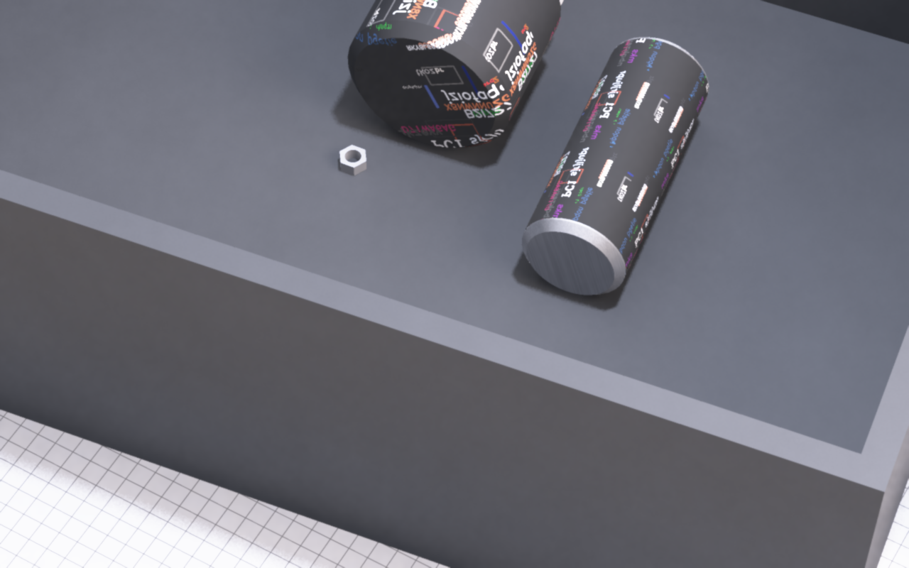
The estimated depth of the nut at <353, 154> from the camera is 1.36 m.
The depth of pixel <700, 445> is 1.07 m.
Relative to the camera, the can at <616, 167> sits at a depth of 1.29 m.
